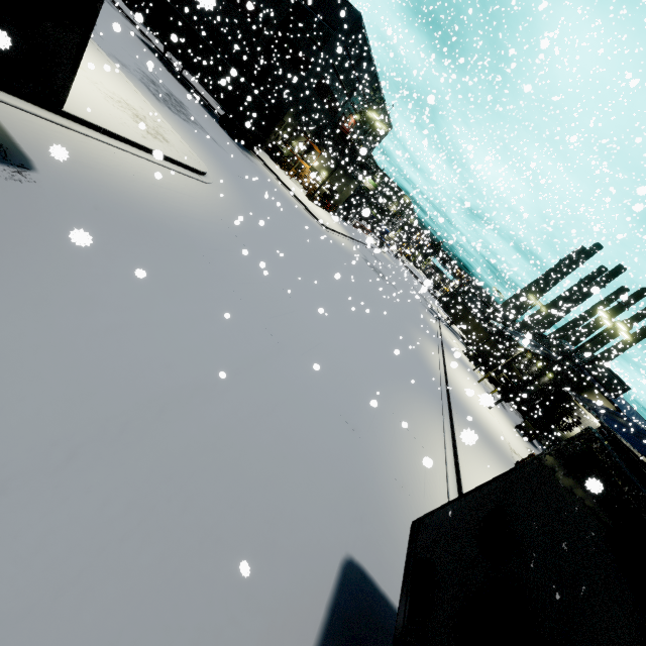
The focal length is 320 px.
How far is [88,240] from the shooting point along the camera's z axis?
288 centimetres

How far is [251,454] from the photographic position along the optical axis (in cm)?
544

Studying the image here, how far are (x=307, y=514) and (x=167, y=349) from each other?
3.71 meters

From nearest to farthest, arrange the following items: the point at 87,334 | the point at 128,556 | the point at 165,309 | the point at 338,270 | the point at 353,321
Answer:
1. the point at 128,556
2. the point at 87,334
3. the point at 165,309
4. the point at 353,321
5. the point at 338,270

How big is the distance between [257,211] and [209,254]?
27.3ft

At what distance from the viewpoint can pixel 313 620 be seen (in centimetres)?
427

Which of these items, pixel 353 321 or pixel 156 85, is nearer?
pixel 353 321

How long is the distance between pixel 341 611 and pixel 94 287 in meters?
6.38

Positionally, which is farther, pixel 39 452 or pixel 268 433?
pixel 268 433

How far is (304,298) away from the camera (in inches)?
501

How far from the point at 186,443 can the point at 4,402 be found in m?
2.10

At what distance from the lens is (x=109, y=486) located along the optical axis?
3652 mm

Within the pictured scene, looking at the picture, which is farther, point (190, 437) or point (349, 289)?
point (349, 289)

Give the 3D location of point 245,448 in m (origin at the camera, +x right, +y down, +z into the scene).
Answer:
(-1.30, 2.11, 5.43)

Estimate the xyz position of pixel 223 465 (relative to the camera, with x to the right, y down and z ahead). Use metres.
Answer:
(-1.51, 2.16, 4.89)

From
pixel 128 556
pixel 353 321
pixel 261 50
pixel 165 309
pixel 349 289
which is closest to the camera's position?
pixel 128 556

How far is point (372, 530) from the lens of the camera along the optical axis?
6293 mm

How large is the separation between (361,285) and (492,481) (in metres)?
19.9

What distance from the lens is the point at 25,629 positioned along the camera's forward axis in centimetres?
258

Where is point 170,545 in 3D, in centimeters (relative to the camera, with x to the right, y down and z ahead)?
(-174, 254, 368)

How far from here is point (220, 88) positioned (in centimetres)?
2689

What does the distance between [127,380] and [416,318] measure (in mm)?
30180

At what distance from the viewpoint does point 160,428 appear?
15.0 feet
